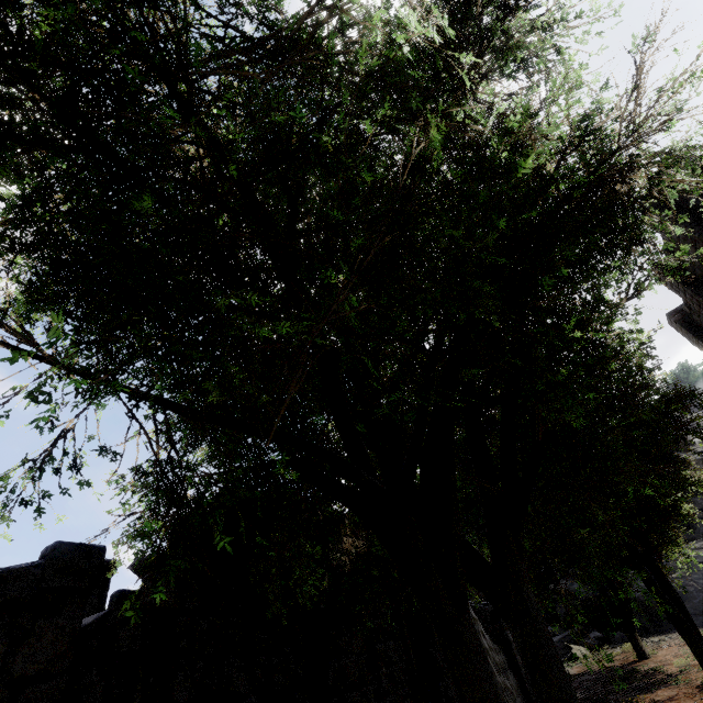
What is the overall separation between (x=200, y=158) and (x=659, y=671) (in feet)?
69.5

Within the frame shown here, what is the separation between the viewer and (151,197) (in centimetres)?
236

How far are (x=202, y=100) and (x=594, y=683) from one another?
21958mm

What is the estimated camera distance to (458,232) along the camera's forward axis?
2.58 meters

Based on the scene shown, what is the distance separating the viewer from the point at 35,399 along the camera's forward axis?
6.57 ft

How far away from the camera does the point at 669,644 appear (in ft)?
53.7

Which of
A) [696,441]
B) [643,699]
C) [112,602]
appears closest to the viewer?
[112,602]

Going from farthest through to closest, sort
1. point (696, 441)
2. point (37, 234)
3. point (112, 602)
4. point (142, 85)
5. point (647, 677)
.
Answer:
1. point (696, 441)
2. point (647, 677)
3. point (112, 602)
4. point (37, 234)
5. point (142, 85)

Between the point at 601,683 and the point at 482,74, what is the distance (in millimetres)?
20267

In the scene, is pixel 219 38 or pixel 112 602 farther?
pixel 112 602

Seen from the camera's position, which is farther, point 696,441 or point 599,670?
point 696,441

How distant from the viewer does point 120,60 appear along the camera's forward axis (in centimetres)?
233

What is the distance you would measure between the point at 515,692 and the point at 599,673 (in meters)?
4.73

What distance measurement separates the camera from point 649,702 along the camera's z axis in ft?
36.2

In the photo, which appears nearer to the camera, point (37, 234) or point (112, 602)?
point (37, 234)

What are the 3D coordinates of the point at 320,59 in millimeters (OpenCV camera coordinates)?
(-221, -2063, 2486)

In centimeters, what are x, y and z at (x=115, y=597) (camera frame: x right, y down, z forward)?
(-288, 300, 430)

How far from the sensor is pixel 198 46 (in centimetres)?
228

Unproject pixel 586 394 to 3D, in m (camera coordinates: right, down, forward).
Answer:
(3.42, 0.63, 5.12)

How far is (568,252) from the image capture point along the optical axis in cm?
397

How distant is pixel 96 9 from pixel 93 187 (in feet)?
3.08

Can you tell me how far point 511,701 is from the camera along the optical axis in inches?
509

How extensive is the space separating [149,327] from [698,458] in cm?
3575
